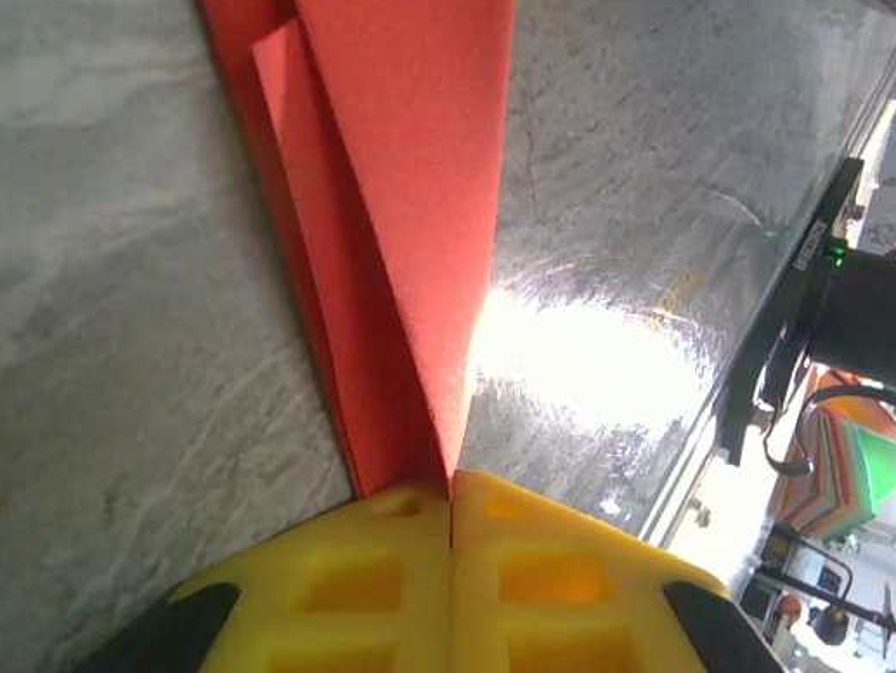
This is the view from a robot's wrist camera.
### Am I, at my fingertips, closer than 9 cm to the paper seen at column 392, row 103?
yes

